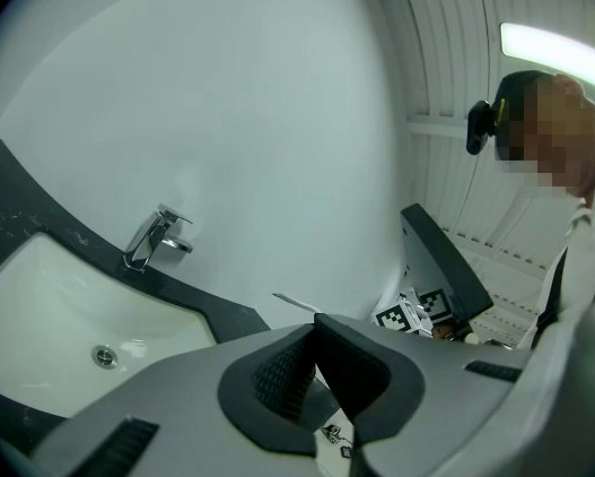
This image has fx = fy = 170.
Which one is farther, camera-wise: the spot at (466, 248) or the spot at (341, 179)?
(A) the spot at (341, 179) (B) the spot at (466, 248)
B
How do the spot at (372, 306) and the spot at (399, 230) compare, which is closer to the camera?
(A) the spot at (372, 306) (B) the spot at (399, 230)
B
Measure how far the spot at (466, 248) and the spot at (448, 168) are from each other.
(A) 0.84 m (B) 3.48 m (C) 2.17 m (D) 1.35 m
D
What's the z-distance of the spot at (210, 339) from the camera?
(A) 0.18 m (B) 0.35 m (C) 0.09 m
B
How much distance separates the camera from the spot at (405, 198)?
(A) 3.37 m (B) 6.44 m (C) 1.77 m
C
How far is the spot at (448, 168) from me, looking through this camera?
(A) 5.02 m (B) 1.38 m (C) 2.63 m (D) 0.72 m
B
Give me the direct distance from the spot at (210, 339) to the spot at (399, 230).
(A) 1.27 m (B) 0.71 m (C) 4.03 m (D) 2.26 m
D
